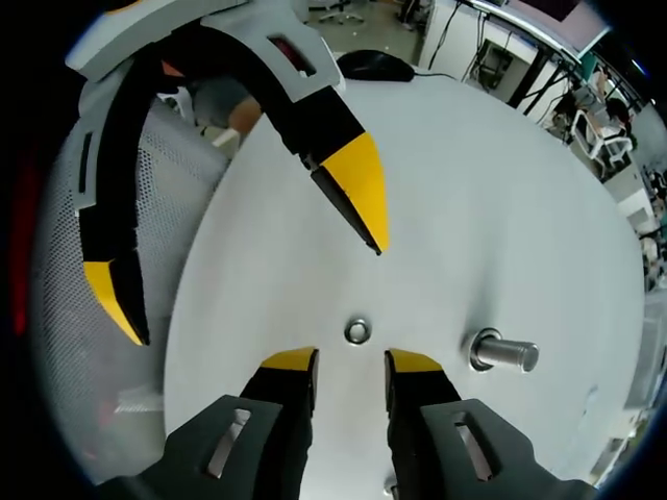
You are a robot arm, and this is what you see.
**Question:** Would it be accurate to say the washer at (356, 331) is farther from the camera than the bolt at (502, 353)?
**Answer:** yes

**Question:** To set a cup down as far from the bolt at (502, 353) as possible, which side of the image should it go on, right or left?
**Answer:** left

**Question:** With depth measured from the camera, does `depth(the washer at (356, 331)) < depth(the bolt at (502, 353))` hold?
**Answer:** no

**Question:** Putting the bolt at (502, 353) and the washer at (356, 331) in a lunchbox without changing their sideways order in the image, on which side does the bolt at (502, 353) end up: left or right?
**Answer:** right

